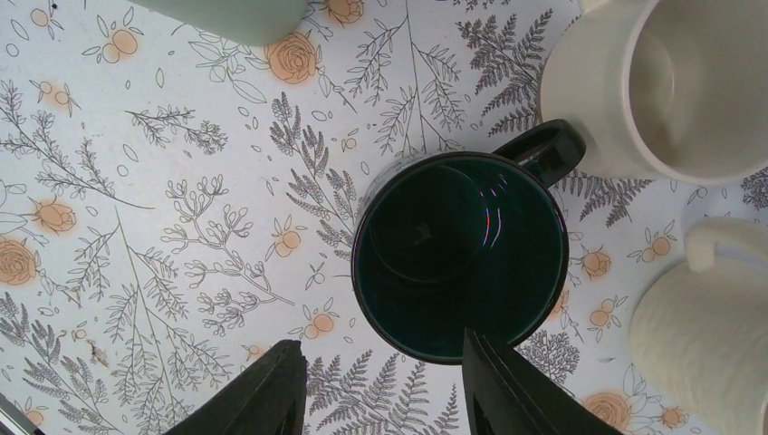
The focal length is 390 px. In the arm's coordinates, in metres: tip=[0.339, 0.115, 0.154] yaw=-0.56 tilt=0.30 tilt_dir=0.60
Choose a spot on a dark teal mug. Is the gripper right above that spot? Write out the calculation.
Dark teal mug: pixel (459, 251)
Spot straight below the gripper: (368, 239)
Gap right in the picture ~ 0.056 m
Gap up in the picture ~ -0.010 m
Picture right, in the arm's axes = (cos(yaw), sin(yaw)) = (cos(-0.56), sin(-0.56)) = (0.847, -0.531)
Picture up, in the arm's axes = (-sin(yaw), cos(yaw)) = (0.531, 0.847)
Move = gap right * picture right + gap up * picture up = 0.056 * (0.847, -0.531) + (-0.010) * (0.531, 0.847) = (0.042, -0.038) m
Target = tip + move = (0.339, 0.115) + (0.042, -0.038) = (0.381, 0.077) m
Length of the move = sqrt(0.042**2 + (-0.038)**2) = 0.057 m
Lined up (within 0.02 m)? 0.057 >= 0.02, so no
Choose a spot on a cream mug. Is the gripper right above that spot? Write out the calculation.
Cream mug: pixel (654, 79)
Spot straight below the gripper: (368, 239)
Gap right in the picture ~ 0.172 m
Gap up in the picture ~ 0.091 m
Picture right, in the arm's axes = (cos(yaw), sin(yaw)) = (cos(-0.56), sin(-0.56)) = (0.847, -0.531)
Picture up, in the arm's axes = (-sin(yaw), cos(yaw)) = (0.531, 0.847)
Move = gap right * picture right + gap up * picture up = 0.172 * (0.847, -0.531) + 0.091 * (0.531, 0.847) = (0.194, -0.014) m
Target = tip + move = (0.339, 0.115) + (0.194, -0.014) = (0.533, 0.101) m
Length of the move = sqrt(0.194**2 + (-0.014)**2) = 0.195 m
Lined up (within 0.02 m)? 0.195 >= 0.02, so no
